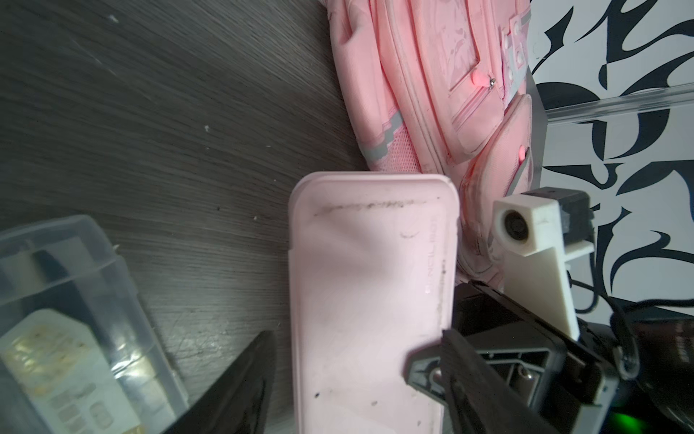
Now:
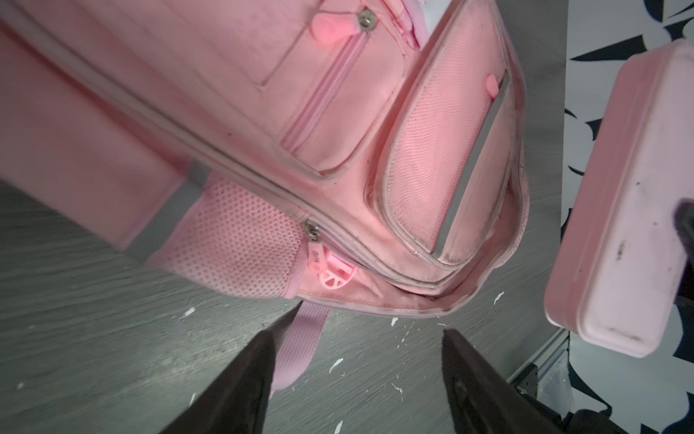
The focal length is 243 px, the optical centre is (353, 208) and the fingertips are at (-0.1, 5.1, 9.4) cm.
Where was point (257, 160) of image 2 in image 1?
[437, 129]
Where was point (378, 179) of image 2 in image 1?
[476, 173]
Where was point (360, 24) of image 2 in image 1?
[489, 83]
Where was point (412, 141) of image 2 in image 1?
[494, 160]
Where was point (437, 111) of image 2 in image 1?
[505, 151]
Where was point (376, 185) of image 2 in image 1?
[474, 177]
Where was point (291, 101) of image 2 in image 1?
[457, 106]
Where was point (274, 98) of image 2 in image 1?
[452, 100]
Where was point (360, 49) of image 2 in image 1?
[485, 95]
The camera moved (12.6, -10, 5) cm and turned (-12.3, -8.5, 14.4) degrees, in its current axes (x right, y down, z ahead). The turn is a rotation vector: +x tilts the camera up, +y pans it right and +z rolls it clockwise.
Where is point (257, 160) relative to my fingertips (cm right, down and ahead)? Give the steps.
In image 1: (437, 129)
Lens distortion: small
Without the rotation = (437, 129) rotated by (12.3, 8.5, -14.4) degrees = (458, 31)
Disparity in x = 458 − 257 = 201 px
Pixels from centre = 458 − 353 = 105 px
Depth = (focal length × move right − pixels from centre × move ahead) ÷ disparity = (243 × 12.6 − 105 × 5) ÷ 201 = (3061.8 − 525) ÷ 201 = 2536.8 ÷ 201 = 12.6 cm
Right of the camera ≈ -5.0 cm
Down from the camera ≈ -2.3 cm
From the fingertips = (right, down, depth) − fingertips = (-5.0, -2.3, 12.6) − (-0.1, 5.1, 9.4) = (-4.9, -7.4, 3.2) cm
Between the fingers? no
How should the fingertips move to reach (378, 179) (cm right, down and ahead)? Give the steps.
In image 1: (476, 173)
Lens distortion: small
Without the rotation = (476, 173) rotated by (12.3, 8.5, -14.4) degrees = (514, 71)
Disparity in x = 514 − 378 = 136 px
Pixels from centre = 514 − 353 = 161 px
Depth = (focal length × move right − pixels from centre × move ahead) ÷ disparity = (243 × 12.6 − 161 × 5) ÷ 136 = (3061.8 − 805) ÷ 136 = 2256.8 ÷ 136 = 16.6 cm
Right of the camera = (x − centre x) × depth ÷ focal length = (378 − 353) × 16.6 ÷ 243 = 1.7 cm
Down from the camera = (y − centre y) × depth ÷ focal length = (179 − 208) × 16.6 ÷ 243 = -2.0 cm
From the fingertips = (right, down, depth) − fingertips = (1.7, -2.0, 16.6) − (-0.1, 5.1, 9.4) = (1.8, -7.1, 7.2) cm
Between the fingers? no
